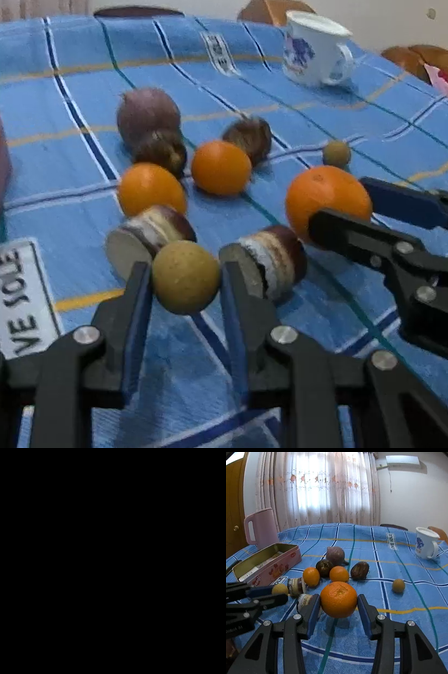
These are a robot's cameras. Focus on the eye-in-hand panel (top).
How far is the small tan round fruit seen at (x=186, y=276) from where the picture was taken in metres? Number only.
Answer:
0.108
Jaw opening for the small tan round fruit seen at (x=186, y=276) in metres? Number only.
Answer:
0.023
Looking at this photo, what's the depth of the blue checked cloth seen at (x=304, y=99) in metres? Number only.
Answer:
0.394
